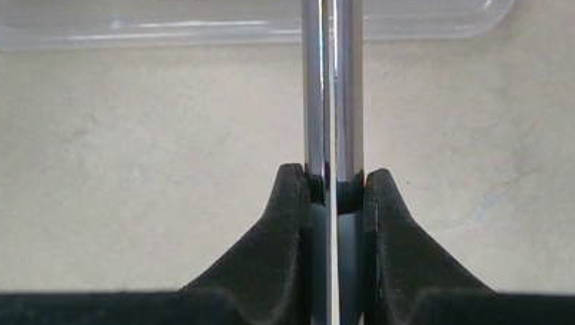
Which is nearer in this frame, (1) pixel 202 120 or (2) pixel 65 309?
(2) pixel 65 309

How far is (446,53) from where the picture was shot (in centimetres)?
26.4

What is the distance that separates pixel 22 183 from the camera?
1.027ft

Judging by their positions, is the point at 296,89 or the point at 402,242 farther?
the point at 296,89

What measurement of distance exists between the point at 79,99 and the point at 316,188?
202 mm

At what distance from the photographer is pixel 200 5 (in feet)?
0.911

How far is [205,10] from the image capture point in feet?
0.912

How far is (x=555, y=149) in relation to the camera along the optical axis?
26.5 cm

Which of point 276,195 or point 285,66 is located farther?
point 285,66

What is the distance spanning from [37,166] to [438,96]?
193 mm

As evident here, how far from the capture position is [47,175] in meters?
0.310

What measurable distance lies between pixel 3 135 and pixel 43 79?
3.5 centimetres

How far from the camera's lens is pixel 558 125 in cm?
26.2

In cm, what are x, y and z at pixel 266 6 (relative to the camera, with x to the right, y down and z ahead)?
(-0.9, -6.9, 27.3)

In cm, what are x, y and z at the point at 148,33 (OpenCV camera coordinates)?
(-6.3, -5.9, 28.5)

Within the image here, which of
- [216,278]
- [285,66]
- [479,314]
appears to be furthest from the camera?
[285,66]

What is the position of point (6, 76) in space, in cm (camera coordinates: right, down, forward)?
(-13.2, -4.1, 30.2)

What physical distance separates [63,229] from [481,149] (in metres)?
0.203

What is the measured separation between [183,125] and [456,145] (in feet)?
0.412

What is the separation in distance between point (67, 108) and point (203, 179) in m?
0.072

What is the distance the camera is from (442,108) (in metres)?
0.270

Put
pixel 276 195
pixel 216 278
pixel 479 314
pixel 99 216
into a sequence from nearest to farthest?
pixel 479 314 → pixel 216 278 → pixel 276 195 → pixel 99 216

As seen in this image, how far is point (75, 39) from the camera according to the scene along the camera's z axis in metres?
0.292
